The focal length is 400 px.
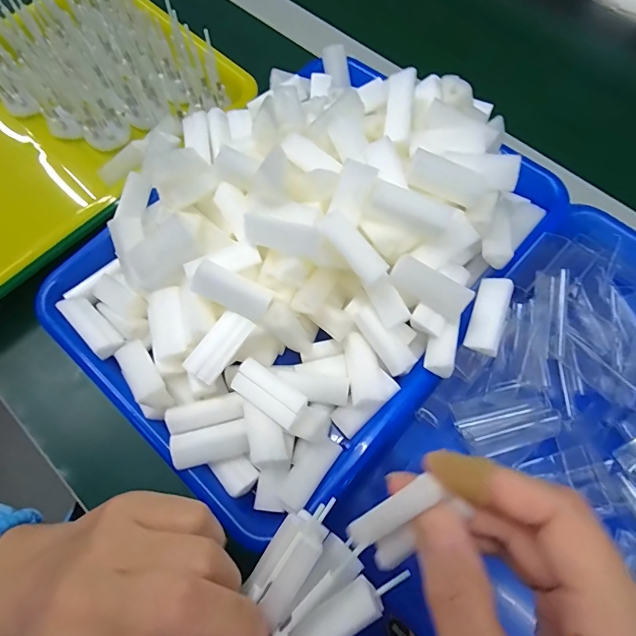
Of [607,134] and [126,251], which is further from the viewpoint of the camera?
[607,134]

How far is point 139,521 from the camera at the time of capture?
0.173 meters

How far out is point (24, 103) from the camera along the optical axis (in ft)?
1.198

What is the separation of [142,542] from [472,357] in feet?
0.688

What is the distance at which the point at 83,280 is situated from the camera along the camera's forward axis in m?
0.298

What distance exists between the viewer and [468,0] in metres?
1.539

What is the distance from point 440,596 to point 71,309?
0.267 m

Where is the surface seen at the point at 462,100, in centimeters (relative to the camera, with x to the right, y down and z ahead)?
(9.3, -14.1, 26.2)

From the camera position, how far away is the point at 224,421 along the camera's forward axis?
247 mm

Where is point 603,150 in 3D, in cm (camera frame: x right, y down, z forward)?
(79.5, -46.6, 112.6)

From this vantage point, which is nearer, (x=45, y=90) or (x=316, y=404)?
(x=316, y=404)

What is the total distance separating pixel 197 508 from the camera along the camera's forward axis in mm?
181

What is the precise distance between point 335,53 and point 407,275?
231mm

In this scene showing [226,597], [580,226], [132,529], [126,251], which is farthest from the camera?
[580,226]

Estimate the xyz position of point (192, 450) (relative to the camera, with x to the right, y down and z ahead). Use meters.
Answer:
(-0.073, 0.077, 0.235)

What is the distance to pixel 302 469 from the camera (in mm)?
236

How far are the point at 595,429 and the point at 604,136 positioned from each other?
3.935 ft

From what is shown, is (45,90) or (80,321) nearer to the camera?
(80,321)

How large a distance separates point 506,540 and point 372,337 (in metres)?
0.127

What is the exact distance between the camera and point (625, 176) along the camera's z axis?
42.38 inches

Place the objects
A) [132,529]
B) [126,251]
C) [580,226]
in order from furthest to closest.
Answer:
[580,226], [126,251], [132,529]

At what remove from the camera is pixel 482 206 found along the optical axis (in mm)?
250

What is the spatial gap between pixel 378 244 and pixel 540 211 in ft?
0.473
